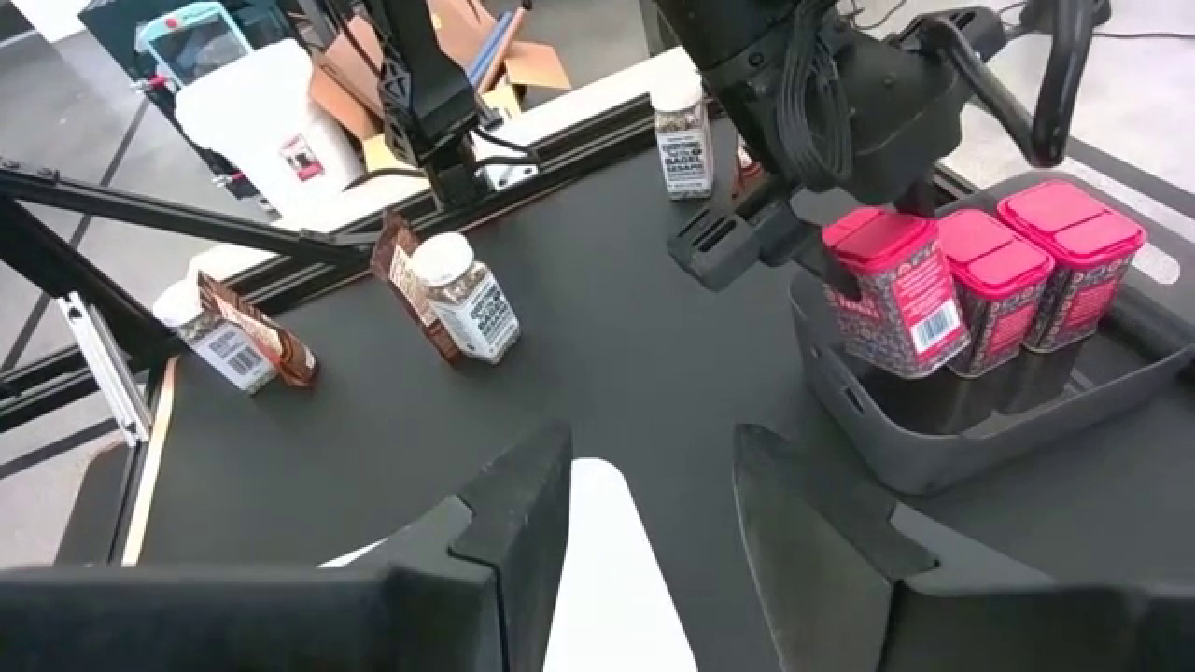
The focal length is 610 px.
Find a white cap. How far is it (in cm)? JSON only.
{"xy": [441, 260], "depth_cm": 44.4}
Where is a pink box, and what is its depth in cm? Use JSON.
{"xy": [1085, 234], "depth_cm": 33.8}
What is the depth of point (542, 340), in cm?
51.4
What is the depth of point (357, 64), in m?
2.109
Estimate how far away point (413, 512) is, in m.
0.435
